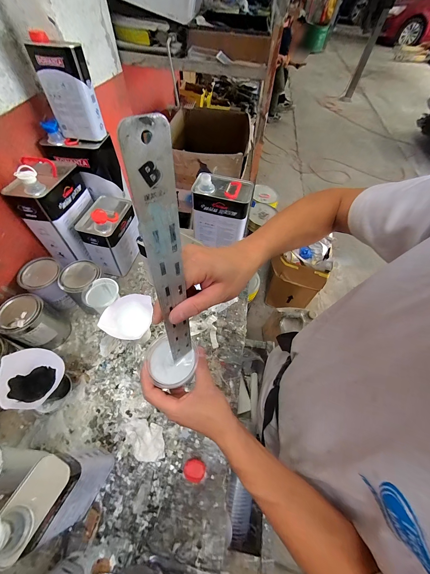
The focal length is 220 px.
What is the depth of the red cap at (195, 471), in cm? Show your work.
Opposite edges: (194, 458), (194, 483)
Physical span ≈ 5.5 cm
Apparent span = 483 - 458 = 25 px
Depth = focal length * physical span / apparent span = 220 * 5.5 / 25 = 48.4 cm
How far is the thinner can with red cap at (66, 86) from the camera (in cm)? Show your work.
Opposite edges: (44, 32), (89, 142)
Physical span ≈ 30.0 cm
Apparent span = sqrt((89 - 44)^2 + (142 - 32)^2) = 119 px
Depth = focal length * physical span / apparent span = 220 * 30.0 / 119 = 55.5 cm
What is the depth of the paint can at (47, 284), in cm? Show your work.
Opposite edges: (18, 272), (75, 305)
Physical span ≈ 19.2 cm
Apparent span = sqrt((75 - 18)^2 + (305 - 272)^2) = 66 px
Depth = focal length * physical span / apparent span = 220 * 19.2 / 66 = 64.0 cm
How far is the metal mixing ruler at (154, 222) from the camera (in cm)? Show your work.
Opposite edges: (141, 115), (177, 361)
Physical span ≈ 24.3 cm
Apparent span = sqrt((177 - 141)^2 + (361 - 115)^2) = 249 px
Depth = focal length * physical span / apparent span = 220 * 24.3 / 249 = 21.5 cm
